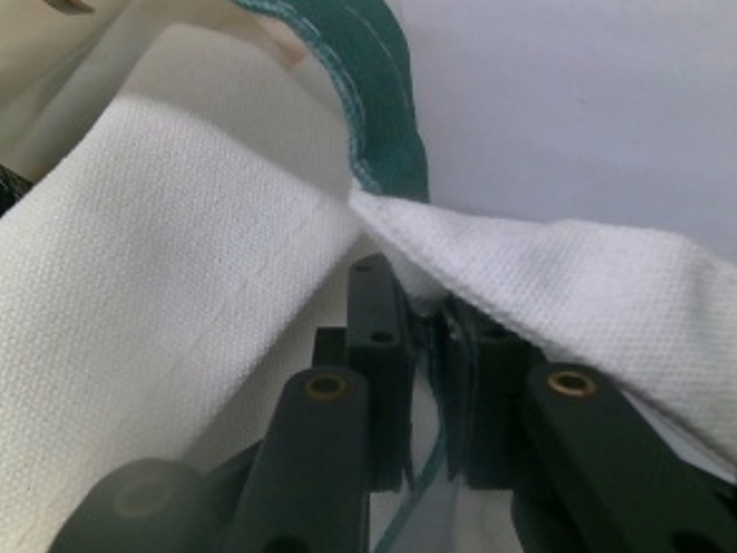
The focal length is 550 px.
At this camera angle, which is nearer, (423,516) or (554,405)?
(554,405)

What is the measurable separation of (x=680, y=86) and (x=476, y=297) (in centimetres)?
15.6

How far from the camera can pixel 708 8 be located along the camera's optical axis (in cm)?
19.7

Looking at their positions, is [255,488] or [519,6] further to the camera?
[519,6]

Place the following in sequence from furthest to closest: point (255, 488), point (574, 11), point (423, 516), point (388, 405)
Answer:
point (574, 11) → point (423, 516) → point (388, 405) → point (255, 488)

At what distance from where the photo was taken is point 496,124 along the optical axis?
203 mm

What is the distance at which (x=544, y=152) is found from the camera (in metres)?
0.195

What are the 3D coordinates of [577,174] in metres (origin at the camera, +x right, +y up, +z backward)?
(0.072, 0.035, -0.189)

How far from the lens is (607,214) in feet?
0.597

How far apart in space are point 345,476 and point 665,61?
201 millimetres

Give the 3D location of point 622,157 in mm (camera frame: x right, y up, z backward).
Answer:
(87, 41, -187)

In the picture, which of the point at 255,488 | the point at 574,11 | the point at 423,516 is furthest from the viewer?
the point at 574,11

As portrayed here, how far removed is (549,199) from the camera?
0.188 meters

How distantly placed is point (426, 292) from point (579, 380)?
0.096 feet

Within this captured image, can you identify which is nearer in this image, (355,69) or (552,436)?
(552,436)

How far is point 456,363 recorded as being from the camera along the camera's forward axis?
8.6cm

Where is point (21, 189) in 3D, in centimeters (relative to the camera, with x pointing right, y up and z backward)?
(-9.0, 2.3, -14.1)

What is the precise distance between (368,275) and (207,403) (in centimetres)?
3.5

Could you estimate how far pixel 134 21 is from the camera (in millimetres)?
202

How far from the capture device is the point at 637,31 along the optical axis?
0.659 ft

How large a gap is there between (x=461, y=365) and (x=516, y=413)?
1.1cm

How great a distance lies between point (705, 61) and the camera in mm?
191
